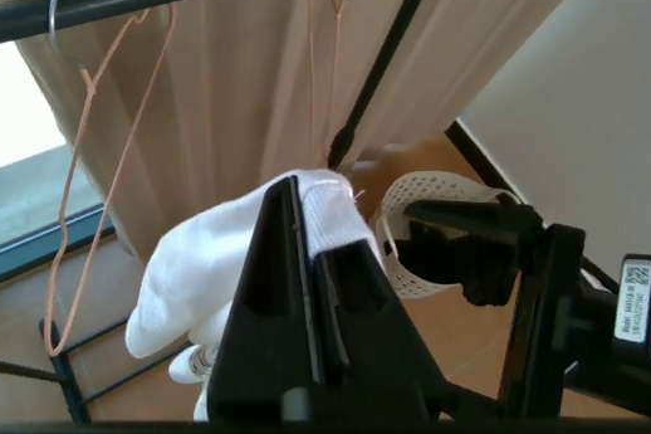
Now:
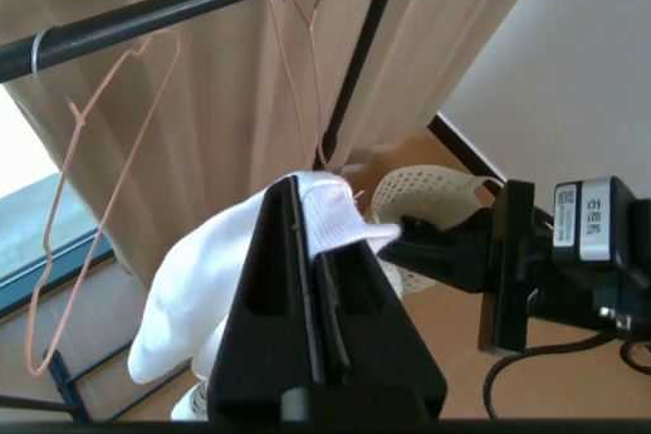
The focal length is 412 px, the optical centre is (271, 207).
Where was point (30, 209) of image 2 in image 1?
[38, 178]
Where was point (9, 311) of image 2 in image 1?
[10, 276]
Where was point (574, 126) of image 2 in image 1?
[597, 145]
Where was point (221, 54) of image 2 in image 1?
[244, 37]
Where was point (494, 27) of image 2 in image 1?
[525, 35]
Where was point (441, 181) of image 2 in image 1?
[454, 190]
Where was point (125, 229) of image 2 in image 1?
[128, 207]
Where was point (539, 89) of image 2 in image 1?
[564, 104]
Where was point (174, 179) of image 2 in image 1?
[184, 160]
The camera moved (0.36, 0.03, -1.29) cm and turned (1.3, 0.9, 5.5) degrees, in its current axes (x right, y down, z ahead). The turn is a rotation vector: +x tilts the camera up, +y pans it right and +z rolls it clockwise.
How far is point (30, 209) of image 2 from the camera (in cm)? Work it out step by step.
Same point in image 1: (38, 178)
Lens distortion: small
Corrected for the turn = (38, 178) rotated by (-1.3, -0.9, -5.5) degrees = (28, 210)
Shift in x = 28 − 30 = -2 px, too small to triangulate
Depth by eye ≈ 112.2 cm
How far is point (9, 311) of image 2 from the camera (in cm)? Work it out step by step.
Same point in image 1: (10, 276)
Lens distortion: small
Corrected for the turn = (10, 276) rotated by (-1.3, -0.9, -5.5) degrees = (8, 312)
Shift in x = 8 − 9 = -1 px, too small to triangulate
Depth by eye ≈ 124.3 cm
